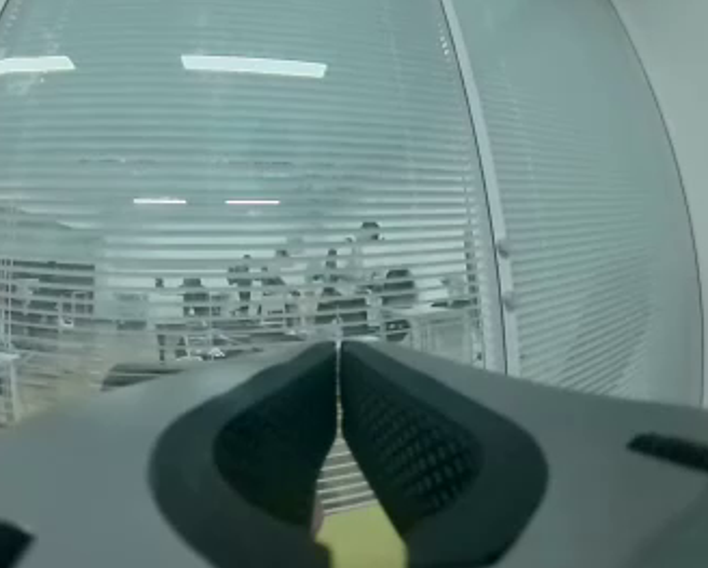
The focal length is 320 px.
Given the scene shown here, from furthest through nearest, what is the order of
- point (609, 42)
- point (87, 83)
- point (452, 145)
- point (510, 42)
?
1. point (609, 42)
2. point (510, 42)
3. point (452, 145)
4. point (87, 83)

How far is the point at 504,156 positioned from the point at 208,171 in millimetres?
625

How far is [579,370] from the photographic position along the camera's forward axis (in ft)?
2.364

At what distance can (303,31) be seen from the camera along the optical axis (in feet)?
1.733

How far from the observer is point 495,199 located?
64.9 cm

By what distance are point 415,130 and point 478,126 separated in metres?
0.167

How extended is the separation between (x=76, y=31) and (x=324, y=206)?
24.49 inches

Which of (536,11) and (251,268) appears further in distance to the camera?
(536,11)

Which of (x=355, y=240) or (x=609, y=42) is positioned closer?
(x=355, y=240)

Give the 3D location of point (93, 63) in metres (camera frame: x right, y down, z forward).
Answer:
(-0.489, -0.373, 0.402)

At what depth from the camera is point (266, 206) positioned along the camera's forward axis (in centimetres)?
51.2

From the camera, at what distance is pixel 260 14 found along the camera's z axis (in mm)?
499

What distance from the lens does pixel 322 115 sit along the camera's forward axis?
0.541m

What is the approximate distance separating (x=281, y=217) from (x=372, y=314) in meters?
0.223

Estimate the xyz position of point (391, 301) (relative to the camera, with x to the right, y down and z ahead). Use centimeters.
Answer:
(6.5, 3.1, 57.7)

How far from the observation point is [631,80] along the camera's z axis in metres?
0.920

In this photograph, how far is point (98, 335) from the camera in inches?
17.07

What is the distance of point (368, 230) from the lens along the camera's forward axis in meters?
0.566

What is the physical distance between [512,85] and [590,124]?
0.326m

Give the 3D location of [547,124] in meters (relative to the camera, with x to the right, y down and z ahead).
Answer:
(0.524, -0.391, 0.722)

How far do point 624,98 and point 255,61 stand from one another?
1.295m

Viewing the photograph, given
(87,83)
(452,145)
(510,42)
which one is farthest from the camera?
(510,42)

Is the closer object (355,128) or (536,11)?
(355,128)
